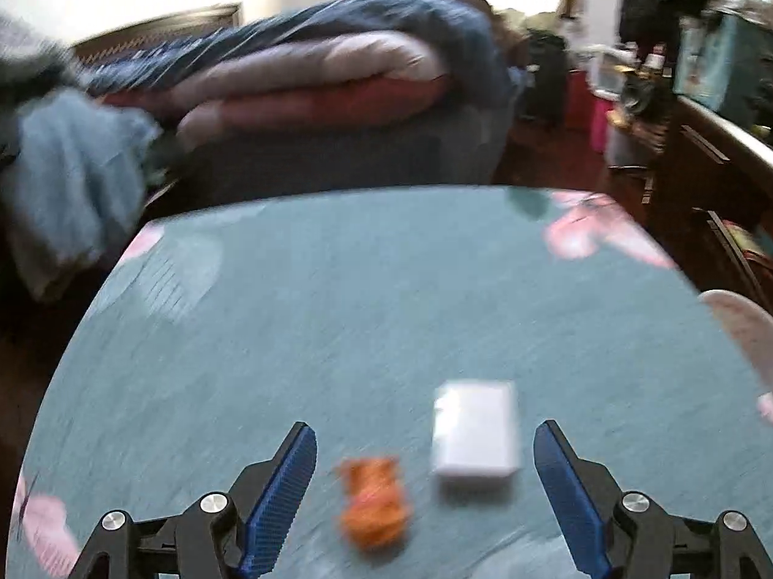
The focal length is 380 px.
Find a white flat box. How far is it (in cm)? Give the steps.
Location: (476, 435)
Opposite edges: (432, 432), (518, 430)
Size in the image = √((518 - 432)² + (432 - 430)²) = 86 px
Real size ≈ 4.1 cm
Depth = focal length · real size / size in the image = 380 · 4.1 / 86 = 18.1 cm
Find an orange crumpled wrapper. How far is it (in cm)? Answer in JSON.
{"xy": [375, 507], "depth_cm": 14.4}
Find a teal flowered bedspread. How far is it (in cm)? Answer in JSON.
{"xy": [337, 325], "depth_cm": 24.3}
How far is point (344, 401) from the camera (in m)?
0.20
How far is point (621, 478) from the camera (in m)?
0.17
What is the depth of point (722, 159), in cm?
68.8
